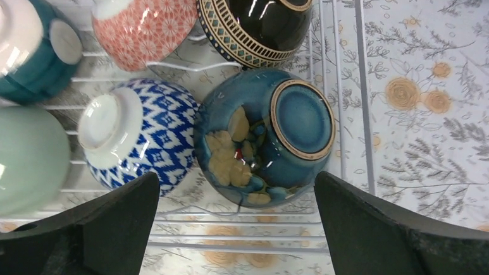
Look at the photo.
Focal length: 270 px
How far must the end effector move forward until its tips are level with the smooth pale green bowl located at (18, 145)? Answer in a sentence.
The smooth pale green bowl located at (18, 145) lies ahead of the gripper tips, along the gripper axis, by 2.8 inches.

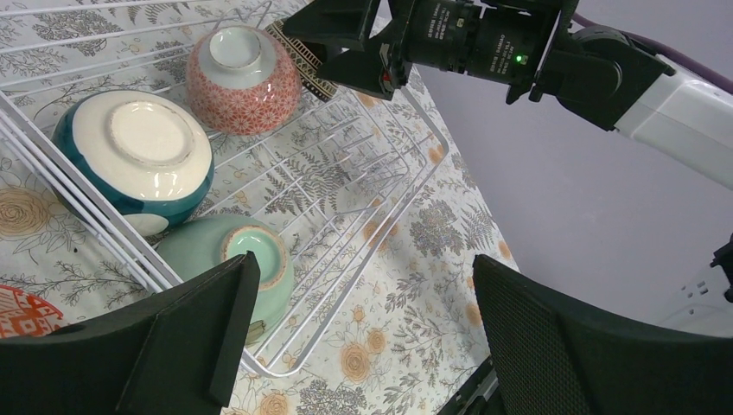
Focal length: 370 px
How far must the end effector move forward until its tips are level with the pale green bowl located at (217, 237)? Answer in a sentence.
The pale green bowl located at (217, 237) lies ahead of the gripper tips, along the gripper axis, by 3.2 inches.

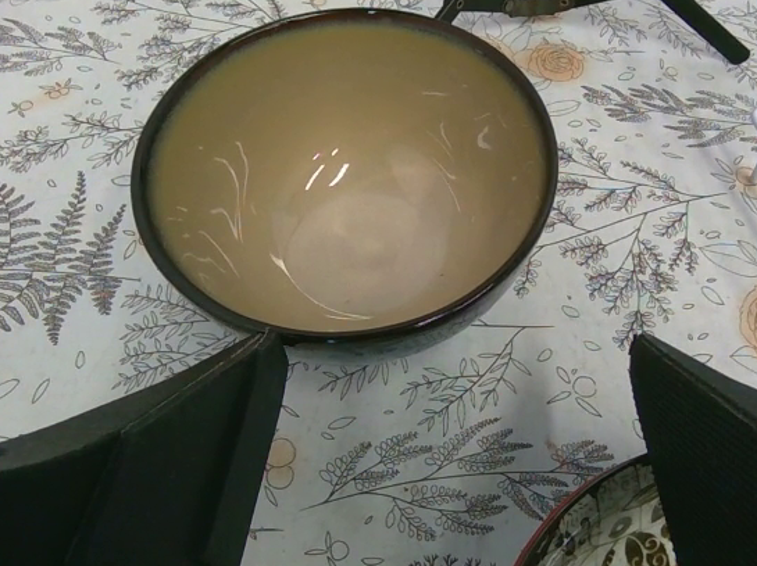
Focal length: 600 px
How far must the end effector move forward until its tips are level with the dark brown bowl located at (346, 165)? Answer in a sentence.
The dark brown bowl located at (346, 165) lies ahead of the gripper tips, along the gripper axis, by 3.5 inches.

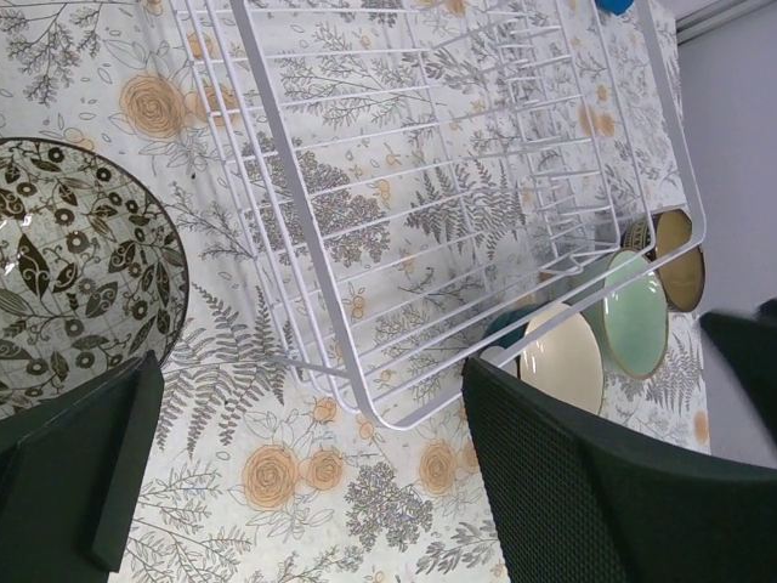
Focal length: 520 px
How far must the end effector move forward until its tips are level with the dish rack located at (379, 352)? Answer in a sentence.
The dish rack located at (379, 352) lies ahead of the gripper tips, along the gripper axis, by 5.3 inches.

